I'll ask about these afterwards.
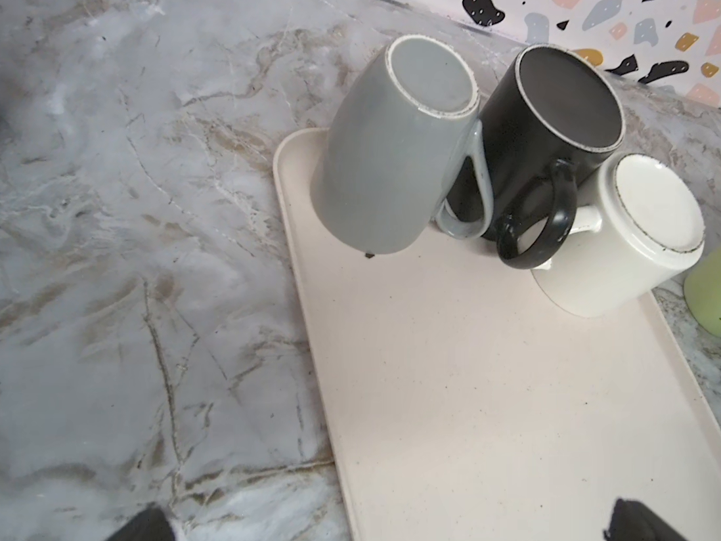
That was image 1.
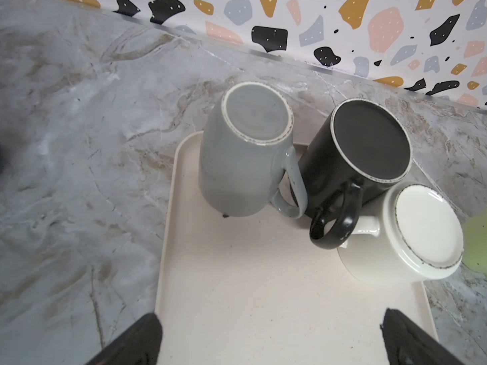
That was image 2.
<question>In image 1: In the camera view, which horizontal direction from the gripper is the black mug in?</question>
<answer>right</answer>
